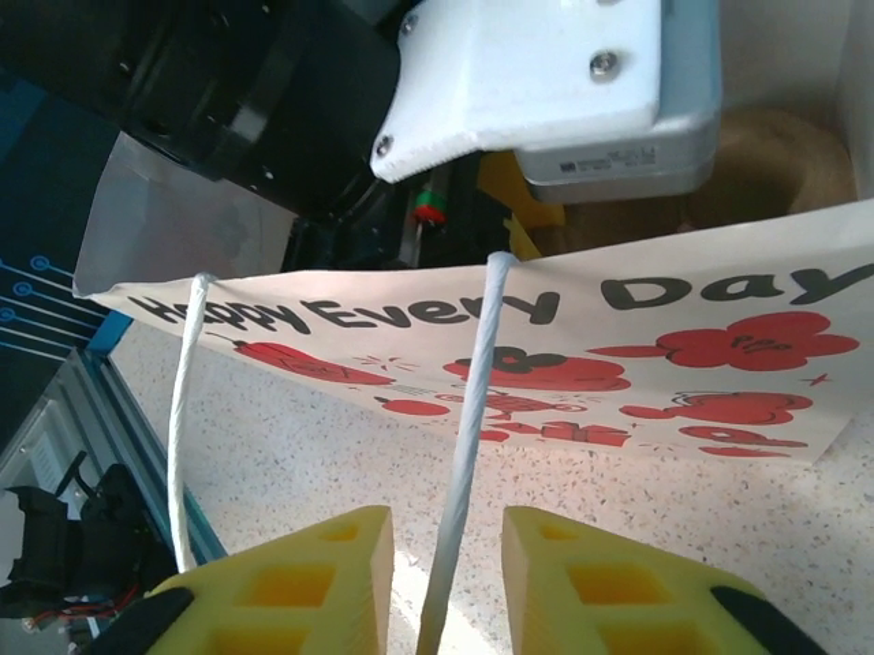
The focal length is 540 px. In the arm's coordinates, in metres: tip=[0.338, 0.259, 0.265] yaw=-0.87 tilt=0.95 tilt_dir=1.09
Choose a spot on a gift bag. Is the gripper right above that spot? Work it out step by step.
Gift bag: pixel (635, 348)
Spot straight below the gripper: (656, 544)
Offset right in the image ≈ 0.030 m (measured parallel to the ground, though from here the point appears left of the landing spot)
Offset up in the image ≈ 0.045 m
Image right, in the arm's axes = (cos(yaw), sin(yaw)) = (cos(-0.87), sin(-0.87)) = (0.645, -0.764)
Image up, in the arm's axes = (-sin(yaw), cos(yaw)) = (0.764, 0.645)
Move = offset right × image right + offset up × image up = 0.030 × (0.645, -0.764) + 0.045 × (0.764, 0.645) = (0.054, 0.006) m
Target = tip + move = (0.338, 0.259) + (0.054, 0.006) = (0.392, 0.265) m
Distance to move = √(0.054² + 0.006²) = 0.054 m
Lined up (within 0.02 m)? 0.054 ≥ 0.02, so no
